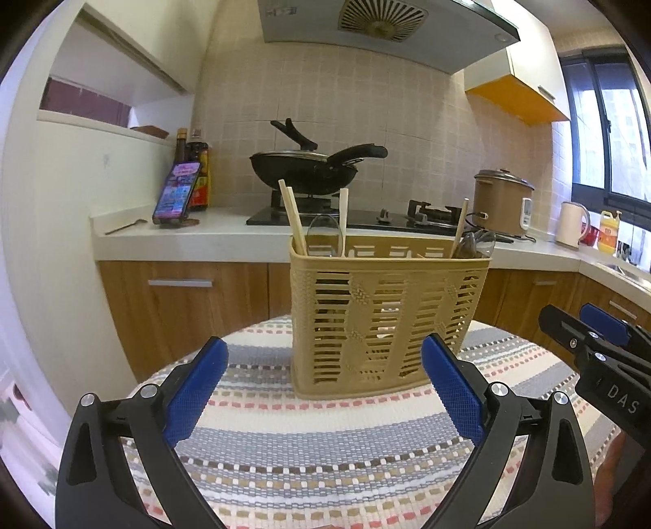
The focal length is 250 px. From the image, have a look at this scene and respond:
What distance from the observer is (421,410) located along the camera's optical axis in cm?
20.8

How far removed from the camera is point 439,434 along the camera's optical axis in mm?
176

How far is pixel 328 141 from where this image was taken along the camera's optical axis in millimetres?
913

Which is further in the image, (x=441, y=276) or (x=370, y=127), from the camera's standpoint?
(x=370, y=127)

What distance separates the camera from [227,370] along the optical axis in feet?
0.81

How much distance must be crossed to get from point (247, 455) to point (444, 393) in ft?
0.55

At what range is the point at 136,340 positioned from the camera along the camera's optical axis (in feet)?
1.49

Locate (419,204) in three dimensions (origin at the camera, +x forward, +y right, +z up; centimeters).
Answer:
(76.4, 31.2, 21.5)

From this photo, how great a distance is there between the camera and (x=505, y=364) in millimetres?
257

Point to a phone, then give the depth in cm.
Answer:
[175, 195], 44.1 cm

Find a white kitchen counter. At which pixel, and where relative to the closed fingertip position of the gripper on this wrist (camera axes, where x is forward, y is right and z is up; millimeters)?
(227, 239), offset (271, -166, 86)

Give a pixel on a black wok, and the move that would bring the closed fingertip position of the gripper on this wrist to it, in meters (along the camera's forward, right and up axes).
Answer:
(304,166), offset (0.431, -0.048, 0.283)

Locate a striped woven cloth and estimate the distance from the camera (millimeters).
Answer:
(326,448), 170 millimeters

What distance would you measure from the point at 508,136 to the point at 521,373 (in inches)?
54.19

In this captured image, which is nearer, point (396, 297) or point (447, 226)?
point (396, 297)

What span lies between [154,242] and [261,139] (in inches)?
26.86

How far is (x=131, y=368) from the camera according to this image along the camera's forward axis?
0.48 meters

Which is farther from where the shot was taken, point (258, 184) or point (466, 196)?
point (466, 196)

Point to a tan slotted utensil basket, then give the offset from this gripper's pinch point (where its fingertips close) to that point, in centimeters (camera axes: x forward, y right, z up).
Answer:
(382, 321), offset (6.7, 4.7, -0.7)

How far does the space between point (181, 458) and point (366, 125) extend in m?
1.12

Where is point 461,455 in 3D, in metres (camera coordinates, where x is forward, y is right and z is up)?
(0.149, 0.120, -0.163)

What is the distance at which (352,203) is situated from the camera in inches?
39.68
